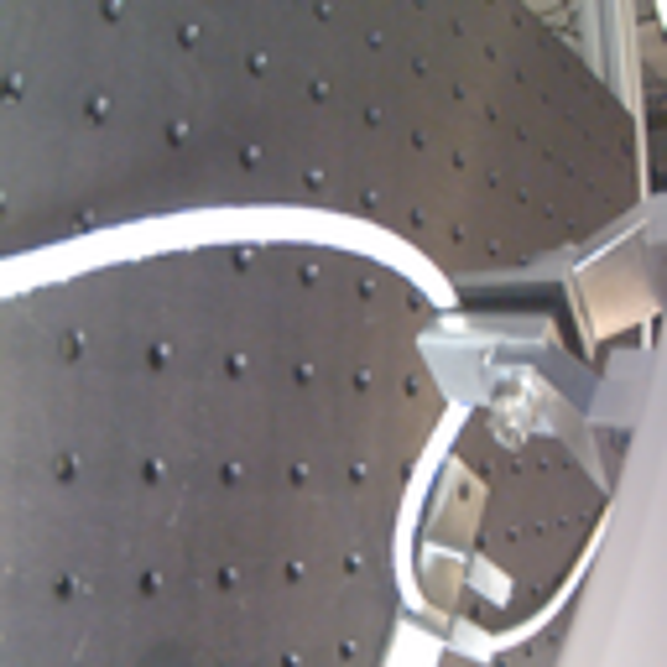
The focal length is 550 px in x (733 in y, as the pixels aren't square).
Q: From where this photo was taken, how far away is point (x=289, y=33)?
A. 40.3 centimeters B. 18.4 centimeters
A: B
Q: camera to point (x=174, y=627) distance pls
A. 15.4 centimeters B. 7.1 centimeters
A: A
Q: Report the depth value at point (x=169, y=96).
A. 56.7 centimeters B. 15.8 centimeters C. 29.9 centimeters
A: B
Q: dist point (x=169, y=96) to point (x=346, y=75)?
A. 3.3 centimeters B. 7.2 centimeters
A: B
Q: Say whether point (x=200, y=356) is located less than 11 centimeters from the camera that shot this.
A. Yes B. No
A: B
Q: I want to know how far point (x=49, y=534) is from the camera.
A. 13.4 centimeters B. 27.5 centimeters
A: A
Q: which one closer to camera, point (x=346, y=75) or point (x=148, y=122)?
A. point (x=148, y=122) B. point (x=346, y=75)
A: A
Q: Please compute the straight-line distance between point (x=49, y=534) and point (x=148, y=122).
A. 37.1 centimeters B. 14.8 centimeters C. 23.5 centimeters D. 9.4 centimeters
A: D
